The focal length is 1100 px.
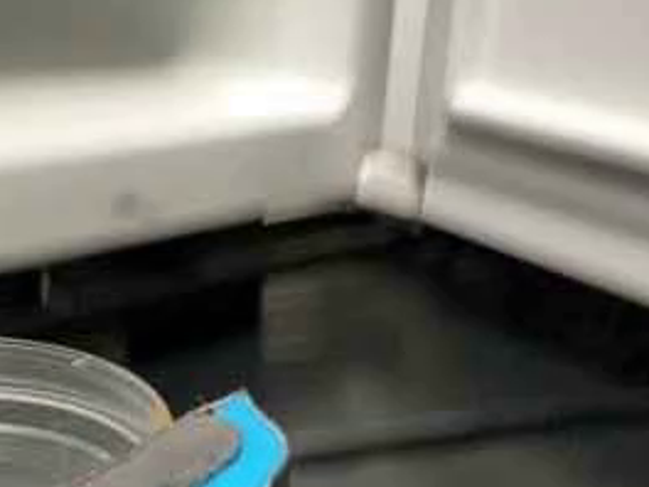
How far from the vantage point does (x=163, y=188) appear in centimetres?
35.4

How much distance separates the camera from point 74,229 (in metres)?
0.331

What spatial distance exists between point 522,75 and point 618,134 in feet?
0.148

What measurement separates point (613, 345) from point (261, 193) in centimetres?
13.1

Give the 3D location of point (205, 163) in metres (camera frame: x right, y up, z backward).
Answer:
(-0.039, 0.026, -0.365)

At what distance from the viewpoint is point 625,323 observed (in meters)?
0.406

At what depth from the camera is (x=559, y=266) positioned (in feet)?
1.144

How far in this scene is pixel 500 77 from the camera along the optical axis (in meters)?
0.362

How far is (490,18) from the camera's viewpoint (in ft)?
1.192

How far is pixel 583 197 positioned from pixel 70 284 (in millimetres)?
156

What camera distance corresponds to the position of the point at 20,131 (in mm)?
335

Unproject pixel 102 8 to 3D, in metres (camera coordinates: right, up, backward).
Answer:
(-0.097, 0.103, -0.486)

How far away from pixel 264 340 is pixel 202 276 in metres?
0.032

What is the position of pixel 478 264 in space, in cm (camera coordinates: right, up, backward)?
(6.3, -0.9, -46.4)

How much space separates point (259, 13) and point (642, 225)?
174 mm

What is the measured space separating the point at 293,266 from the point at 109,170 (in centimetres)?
9.2

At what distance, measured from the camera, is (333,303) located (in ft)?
1.360

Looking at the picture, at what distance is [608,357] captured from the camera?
0.378m
